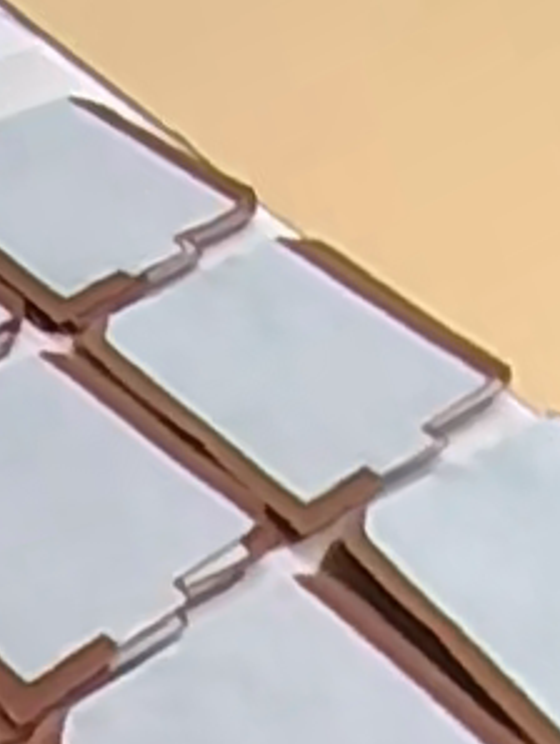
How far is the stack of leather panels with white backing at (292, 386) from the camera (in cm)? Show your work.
Edge pixels: (81, 337), (506, 383)
True size ≈ 17.7 cm
Apparent size = √((506 − 81)² + (383 − 337)²) = 427 px
Focal length ≈ 1480 px
Depth = focal length × true size ÷ apparent size = 1480 × 17.7 ÷ 427 = 61.3 cm
